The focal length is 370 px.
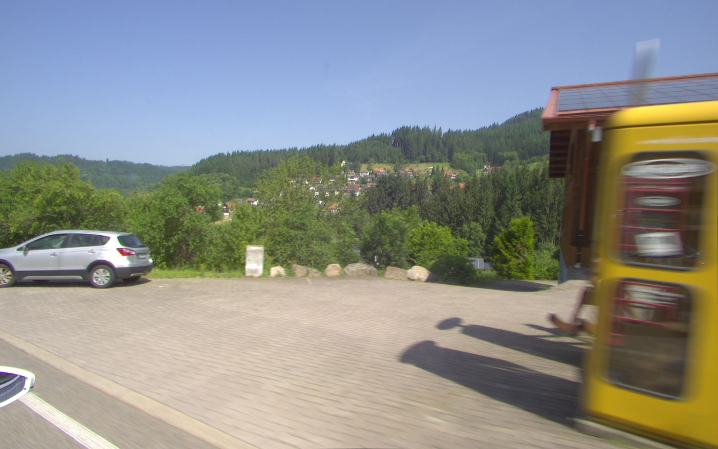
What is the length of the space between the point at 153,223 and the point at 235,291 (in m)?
12.1

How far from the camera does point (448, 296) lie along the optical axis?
1033cm

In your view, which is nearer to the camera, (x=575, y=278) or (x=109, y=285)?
(x=109, y=285)

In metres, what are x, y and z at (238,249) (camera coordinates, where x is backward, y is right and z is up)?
(-24.29, -7.99, -1.16)

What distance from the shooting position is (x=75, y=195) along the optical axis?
66.2ft

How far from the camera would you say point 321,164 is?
107 feet

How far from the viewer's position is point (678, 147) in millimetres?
2507

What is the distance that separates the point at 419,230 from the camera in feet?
105

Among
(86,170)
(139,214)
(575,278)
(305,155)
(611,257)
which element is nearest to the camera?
(611,257)

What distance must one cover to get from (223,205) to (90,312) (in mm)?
14154

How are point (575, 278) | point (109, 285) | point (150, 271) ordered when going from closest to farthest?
1. point (109, 285)
2. point (150, 271)
3. point (575, 278)

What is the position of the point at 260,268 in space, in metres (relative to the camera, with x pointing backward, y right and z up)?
(-13.72, -3.69, -1.34)

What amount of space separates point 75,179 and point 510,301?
24337 mm

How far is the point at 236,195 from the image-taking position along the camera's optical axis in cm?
2519

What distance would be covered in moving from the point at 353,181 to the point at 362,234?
573cm

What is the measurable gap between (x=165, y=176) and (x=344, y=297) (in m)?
16.7

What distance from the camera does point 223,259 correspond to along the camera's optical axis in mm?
23355

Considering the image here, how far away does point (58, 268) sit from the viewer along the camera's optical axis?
1015 centimetres

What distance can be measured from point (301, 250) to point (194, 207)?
7.61 meters

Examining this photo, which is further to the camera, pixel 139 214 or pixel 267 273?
pixel 139 214

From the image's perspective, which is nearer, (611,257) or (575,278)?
(611,257)

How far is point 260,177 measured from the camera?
1353 inches

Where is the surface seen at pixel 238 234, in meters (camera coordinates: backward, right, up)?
(-25.30, -8.33, -0.23)
